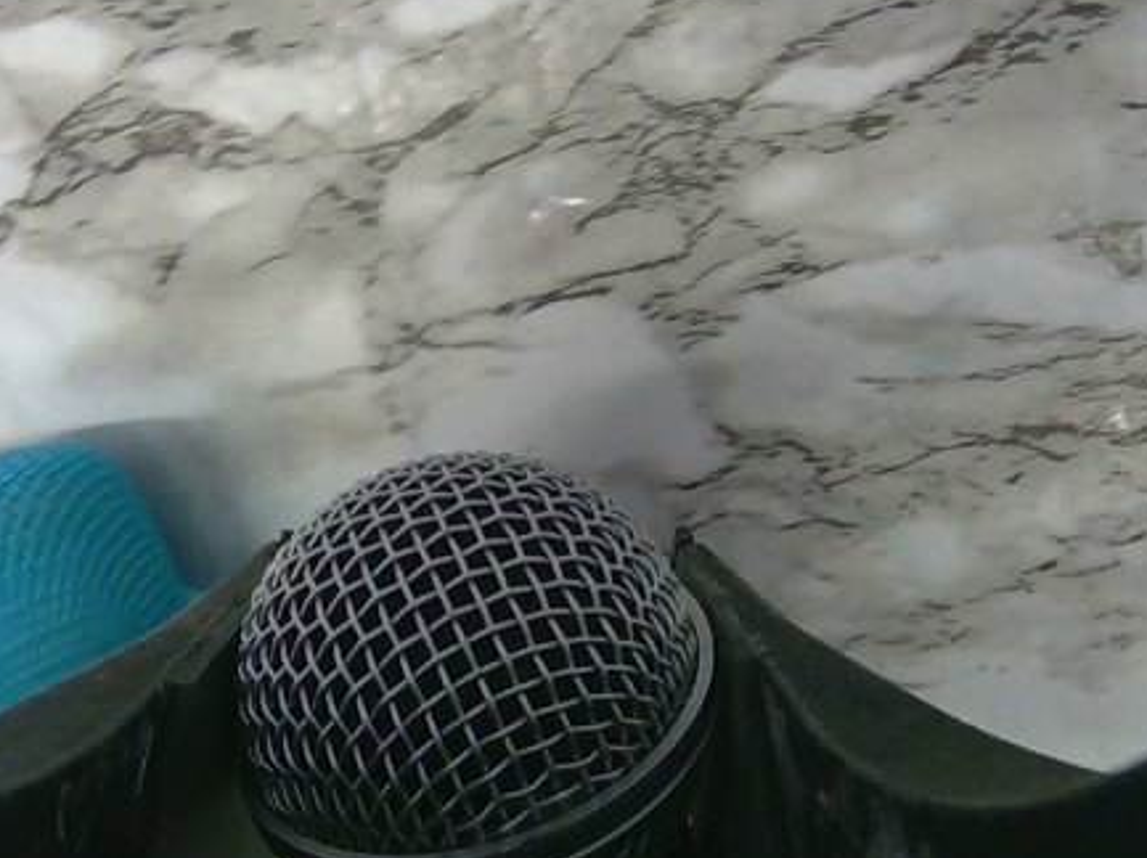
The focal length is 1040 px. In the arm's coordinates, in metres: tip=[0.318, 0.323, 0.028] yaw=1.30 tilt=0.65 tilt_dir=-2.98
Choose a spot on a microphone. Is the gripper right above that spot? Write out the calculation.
Microphone: pixel (478, 660)
Spot straight below the gripper: (491, 572)
Error right in the picture ≈ 0.015 m
Error up in the picture ≈ 0.012 m, ignoring height (the point only appears below the landing spot because of the viewpoint)
Picture right, in the arm's axes = (cos(yaw), sin(yaw)) = (cos(1.30), sin(1.30)) = (0.267, 0.964)
Picture up, in the arm's axes = (-sin(yaw), cos(yaw)) = (-0.964, 0.267)
Move = error right × picture right + error up × picture up = 0.015 × (0.267, 0.964) + 0.012 × (-0.964, 0.267) = (-0.008, 0.018) m
New position = tip + move = (0.318, 0.323) + (-0.008, 0.018) = (0.310, 0.341) m
Length of the move = √((-0.008)² + 0.018²) = 0.01970 m
Lined up (within 0.02 m)? 0.01970 < 0.02, so yes
